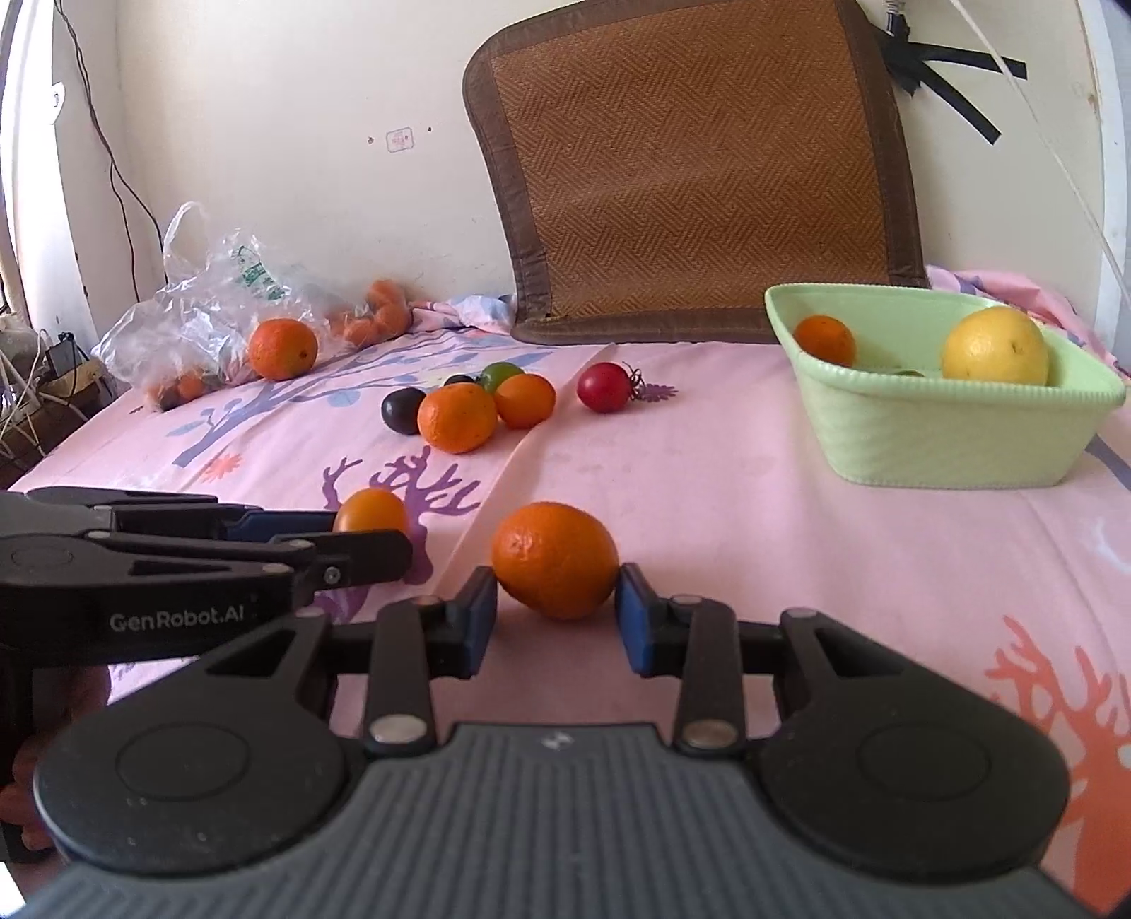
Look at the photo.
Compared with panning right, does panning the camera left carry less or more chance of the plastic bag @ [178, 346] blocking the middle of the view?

More

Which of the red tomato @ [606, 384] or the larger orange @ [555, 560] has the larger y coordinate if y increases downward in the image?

The larger orange

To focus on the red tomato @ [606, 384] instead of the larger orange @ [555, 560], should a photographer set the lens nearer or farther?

Farther

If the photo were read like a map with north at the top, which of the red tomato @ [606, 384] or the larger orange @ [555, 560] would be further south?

The larger orange

